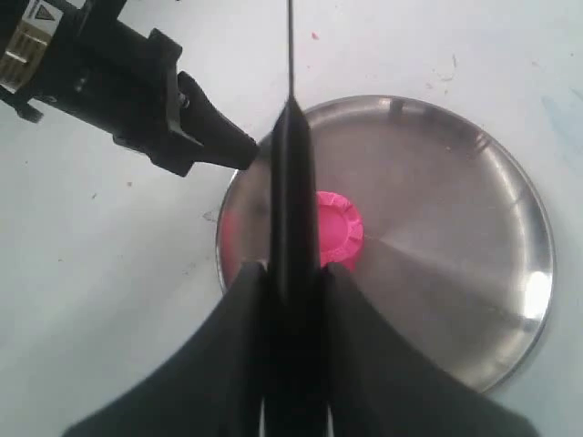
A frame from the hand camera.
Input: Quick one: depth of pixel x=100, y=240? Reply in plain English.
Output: I'd say 15.7 in.
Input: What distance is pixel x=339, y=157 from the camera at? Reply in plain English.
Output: I'd estimate 16.3 in.
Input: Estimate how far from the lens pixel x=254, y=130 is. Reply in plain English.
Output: The camera is 17.5 in from pixel x=254, y=130.
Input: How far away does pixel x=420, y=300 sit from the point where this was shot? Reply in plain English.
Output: Roughly 14.0 in from the viewpoint.
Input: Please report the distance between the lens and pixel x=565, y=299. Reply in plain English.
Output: It's about 14.0 in away.
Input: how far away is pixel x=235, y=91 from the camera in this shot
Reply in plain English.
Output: Close to 18.4 in.
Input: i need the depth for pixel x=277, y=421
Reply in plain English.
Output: That's 4.0 in.
